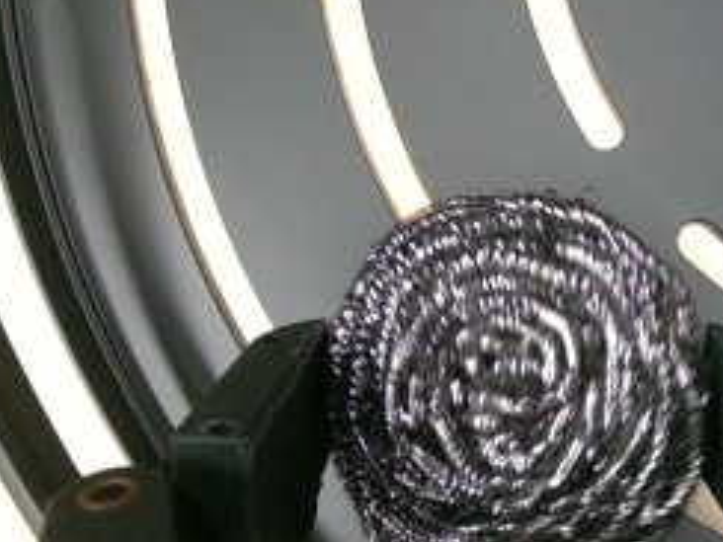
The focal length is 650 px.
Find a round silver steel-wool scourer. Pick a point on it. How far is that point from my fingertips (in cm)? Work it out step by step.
Where the fingertips would meet: at (500, 354), depth: about 11.2 cm
Round silver steel-wool scourer: at (517, 401), depth: about 7.7 cm
Forward = object depth - fingertip depth = 7.7 - 11.2 = -3.5 cm
Right of the fingertips: about -0.1 cm
Down from the fingertips: about 0.4 cm
Distance = sqrt(forward^2 + right^2 + down^2) = sqrt((-3.5)^2 + (-0.1)^2 + 0.4^2) = 3.5 cm
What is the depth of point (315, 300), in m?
0.131
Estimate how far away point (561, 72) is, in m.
0.128
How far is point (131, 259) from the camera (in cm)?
13.3
